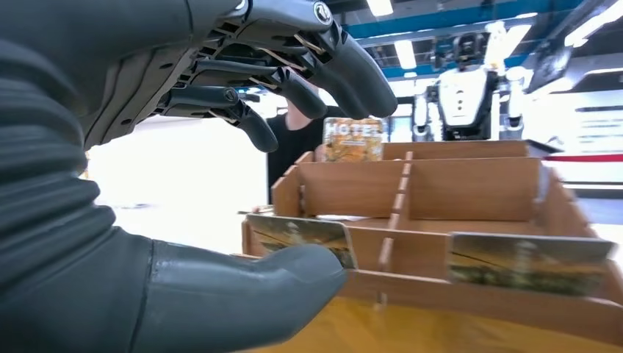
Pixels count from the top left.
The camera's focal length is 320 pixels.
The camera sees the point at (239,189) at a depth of 27.8 in.
